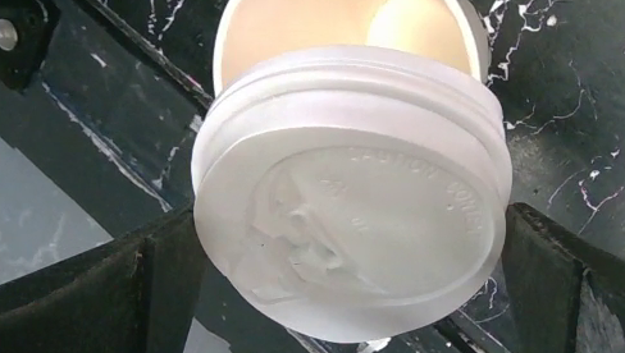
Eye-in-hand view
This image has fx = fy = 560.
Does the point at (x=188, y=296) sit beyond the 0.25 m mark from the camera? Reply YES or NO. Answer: NO
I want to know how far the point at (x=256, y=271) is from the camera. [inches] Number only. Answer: 5.7
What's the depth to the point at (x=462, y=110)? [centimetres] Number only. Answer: 11.4
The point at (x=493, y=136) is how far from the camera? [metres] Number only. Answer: 0.119
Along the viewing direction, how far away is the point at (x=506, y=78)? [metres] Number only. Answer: 0.249
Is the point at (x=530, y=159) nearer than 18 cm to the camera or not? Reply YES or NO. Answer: NO
